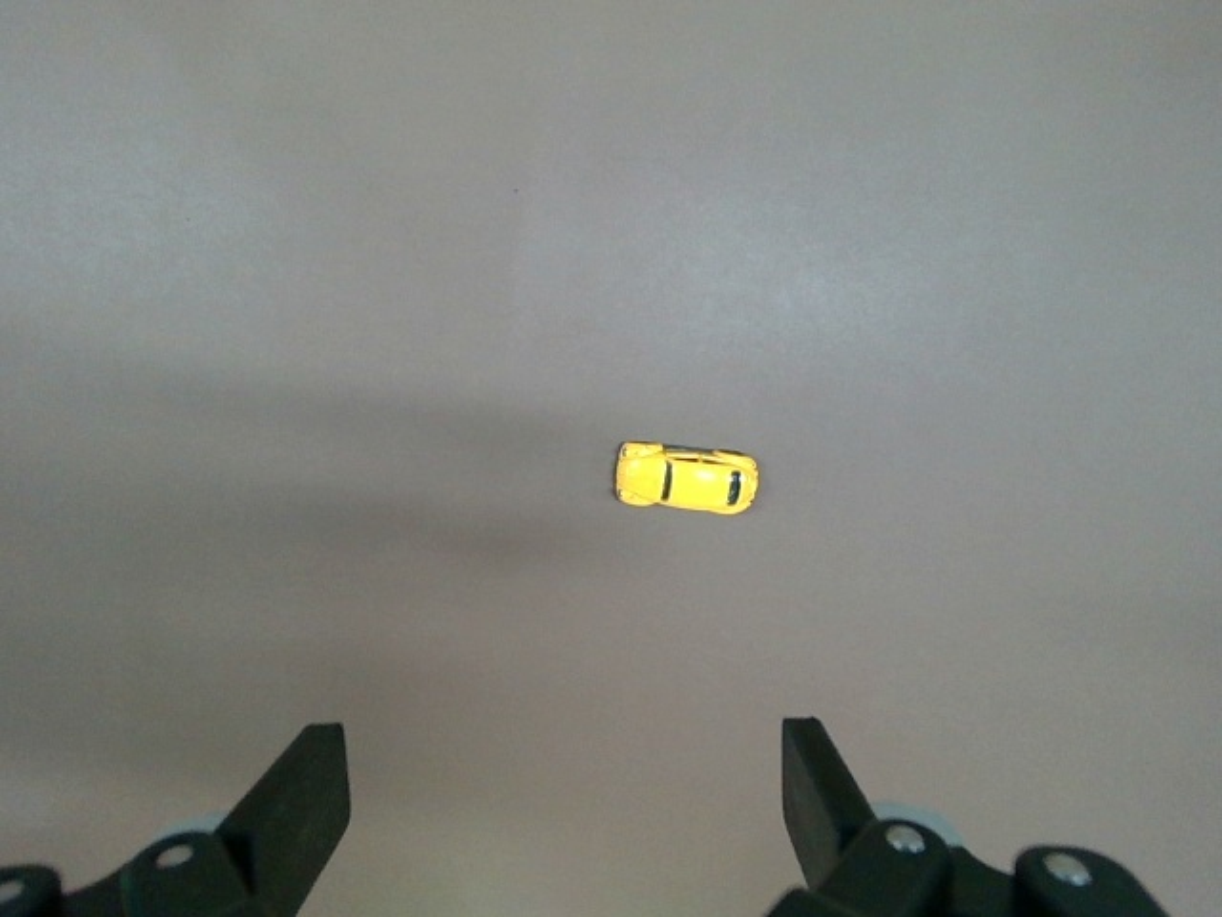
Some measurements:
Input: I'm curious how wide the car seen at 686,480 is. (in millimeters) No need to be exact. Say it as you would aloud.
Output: forty-three millimetres
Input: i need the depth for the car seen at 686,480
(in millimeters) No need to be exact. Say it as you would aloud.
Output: five hundred twenty-four millimetres
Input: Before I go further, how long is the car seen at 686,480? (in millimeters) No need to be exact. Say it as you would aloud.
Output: one hundred four millimetres
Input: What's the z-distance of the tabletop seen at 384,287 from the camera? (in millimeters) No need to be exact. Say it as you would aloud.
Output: five hundred fifty-four millimetres
